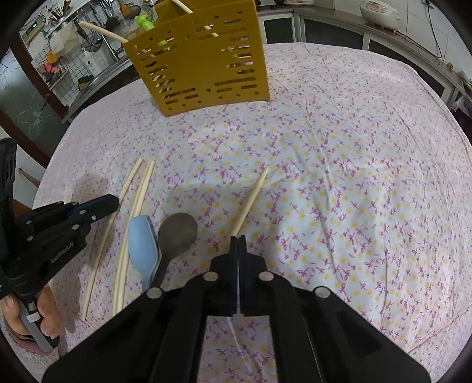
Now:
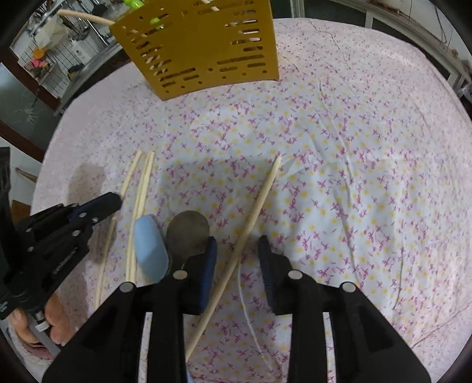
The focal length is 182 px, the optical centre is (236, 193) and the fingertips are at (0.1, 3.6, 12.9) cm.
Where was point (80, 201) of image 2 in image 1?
[81, 200]
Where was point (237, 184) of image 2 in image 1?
[224, 190]
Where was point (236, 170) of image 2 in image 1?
[224, 178]
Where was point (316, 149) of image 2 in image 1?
[298, 160]
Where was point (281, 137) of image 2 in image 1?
[266, 150]
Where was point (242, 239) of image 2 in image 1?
[227, 239]
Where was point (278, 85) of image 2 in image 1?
[268, 105]
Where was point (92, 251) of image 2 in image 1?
[88, 247]
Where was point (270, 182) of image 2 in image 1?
[256, 190]
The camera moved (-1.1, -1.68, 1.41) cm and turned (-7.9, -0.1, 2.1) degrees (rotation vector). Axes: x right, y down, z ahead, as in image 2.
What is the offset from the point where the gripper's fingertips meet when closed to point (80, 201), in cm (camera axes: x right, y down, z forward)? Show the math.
Match in image 1: (81, 200)
Lens distortion: too large to triangulate
Depth by eye: about 18.4 cm
Right of the camera: about -21.7 cm
Down from the camera: about 1.0 cm
From the fingertips = (right, down, depth) - fingertips = (-21.7, 1.0, 18.4) - (0.1, 3.6, 12.9) = (-21.8, -2.6, 5.5) cm
Would closing now pinch that exact spot? no
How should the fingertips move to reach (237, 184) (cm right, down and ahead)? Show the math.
Match in image 1: (224, 190)
Lens distortion: small
With the camera's turn undone = (224, 190) rotated by (7.9, 0.1, -2.1) degrees = (224, 165)
Disparity in y = 165 - 184 = -19 px
Pixels from centre = 165 - 193 = -28 px
Depth = (focal length * move down - pixels from centre * move ahead) / disparity = (182 * (-1.68) - (-28) * 1.41) / (-19) = (-305.76 - (-39.48)) / (-19) = -266.28 / (-19) = 14.0 cm
Right of the camera = (x - centre x) * depth / focal length = (237 - 236) * 14.0 / 182 = 0.1 cm
Down from the camera = (y - centre y) * depth / focal length = (184 - 193) * 14.0 / 182 = -0.7 cm
From the fingertips = (right, down, depth) - fingertips = (0.1, -0.7, 14.0) - (0.1, 3.6, 12.9) = (0.0, -4.3, 1.1) cm
Would closing now pinch that exact spot? no
